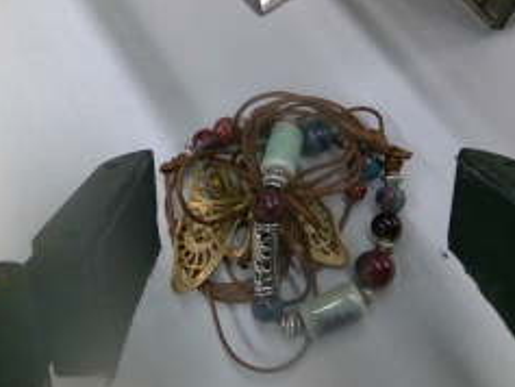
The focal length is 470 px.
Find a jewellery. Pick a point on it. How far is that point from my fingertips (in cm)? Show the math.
Where the fingertips would meet: pixel (299, 179), depth ≈ 11.2 cm
Jewellery: pixel (283, 157), depth ≈ 12.2 cm
Forward = object depth - fingertip depth = 12.2 - 11.2 = 1.0 cm
Right of the fingertips ≈ -0.3 cm
Down from the fingertips ≈ -0.5 cm
Distance = √(forward² + right² + down²) = √(1.0² + (-0.3)² + (-0.5)²) = 1.2 cm
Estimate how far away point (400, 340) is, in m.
0.120
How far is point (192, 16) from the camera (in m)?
0.160
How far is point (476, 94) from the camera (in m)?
0.141
